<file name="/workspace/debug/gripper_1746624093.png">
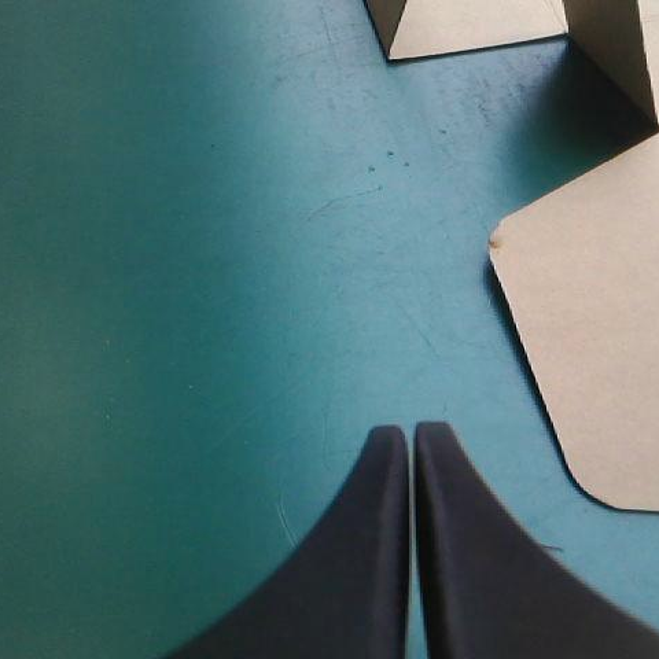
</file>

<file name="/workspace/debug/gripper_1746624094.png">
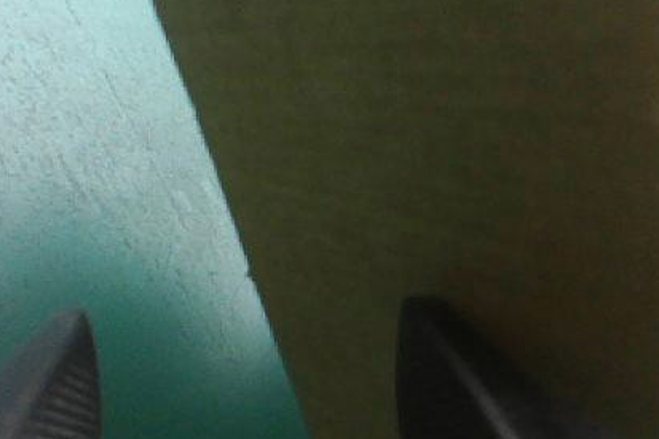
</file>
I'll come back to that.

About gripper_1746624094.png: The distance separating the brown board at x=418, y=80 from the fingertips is 0.050m.
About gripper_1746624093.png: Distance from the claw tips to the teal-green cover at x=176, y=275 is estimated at 0.200m.
